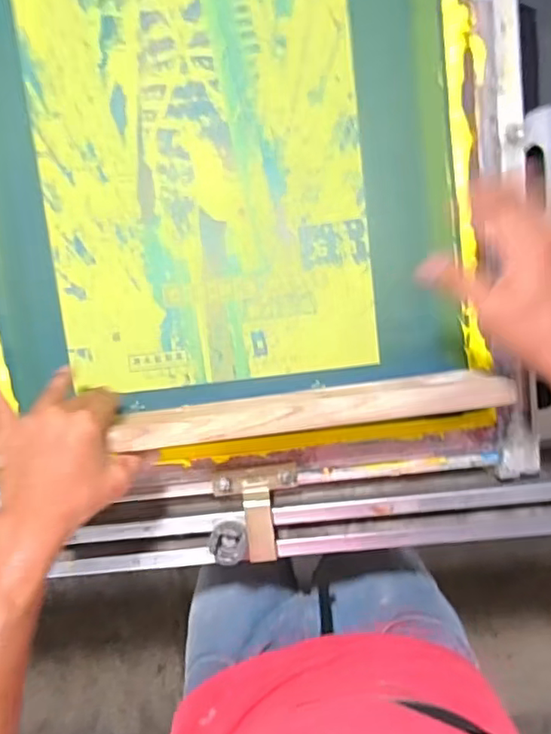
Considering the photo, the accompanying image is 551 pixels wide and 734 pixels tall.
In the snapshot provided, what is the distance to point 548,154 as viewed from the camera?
0.52 metres

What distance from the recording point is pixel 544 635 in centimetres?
136.4

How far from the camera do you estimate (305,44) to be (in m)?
0.56

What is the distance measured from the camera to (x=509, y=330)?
1.348 feet

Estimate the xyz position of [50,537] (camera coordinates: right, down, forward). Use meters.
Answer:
(-0.163, 0.124, 0.411)

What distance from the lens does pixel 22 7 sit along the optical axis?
0.57 m

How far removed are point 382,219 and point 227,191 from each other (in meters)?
0.15

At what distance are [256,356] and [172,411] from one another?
0.352 feet

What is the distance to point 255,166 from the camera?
573mm

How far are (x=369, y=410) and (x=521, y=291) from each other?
0.14 meters

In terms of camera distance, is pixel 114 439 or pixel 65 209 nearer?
pixel 114 439

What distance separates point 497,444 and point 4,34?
598 millimetres

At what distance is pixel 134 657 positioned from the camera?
1.40 metres

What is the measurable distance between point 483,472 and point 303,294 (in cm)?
24.6

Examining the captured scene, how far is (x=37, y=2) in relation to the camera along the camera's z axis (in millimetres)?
566

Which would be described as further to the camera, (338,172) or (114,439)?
(338,172)

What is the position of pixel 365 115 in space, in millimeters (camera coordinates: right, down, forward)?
(83, -232, 573)

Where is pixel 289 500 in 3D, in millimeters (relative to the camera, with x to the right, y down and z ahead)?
(14, 136, 587)

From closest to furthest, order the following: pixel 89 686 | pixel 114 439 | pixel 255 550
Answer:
pixel 114 439 < pixel 255 550 < pixel 89 686

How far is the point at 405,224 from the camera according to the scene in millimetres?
571

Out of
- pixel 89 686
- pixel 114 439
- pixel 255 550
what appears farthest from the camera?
pixel 89 686

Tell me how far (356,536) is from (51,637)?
1.14 meters
